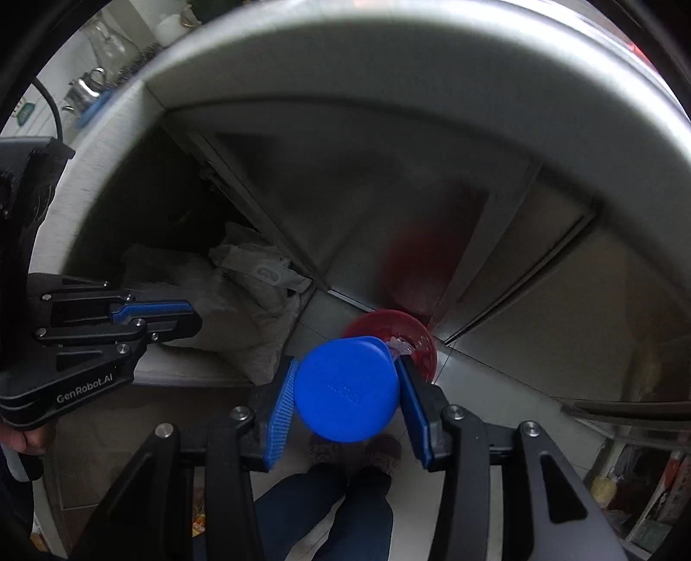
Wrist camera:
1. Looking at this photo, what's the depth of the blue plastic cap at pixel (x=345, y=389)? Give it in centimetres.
9.8
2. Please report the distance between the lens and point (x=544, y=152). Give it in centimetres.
7.3
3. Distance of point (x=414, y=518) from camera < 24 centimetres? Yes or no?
No
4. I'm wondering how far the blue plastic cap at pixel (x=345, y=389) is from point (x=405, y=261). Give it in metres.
0.223
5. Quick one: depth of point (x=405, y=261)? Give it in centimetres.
29.6
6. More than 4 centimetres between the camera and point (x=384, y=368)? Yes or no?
Yes
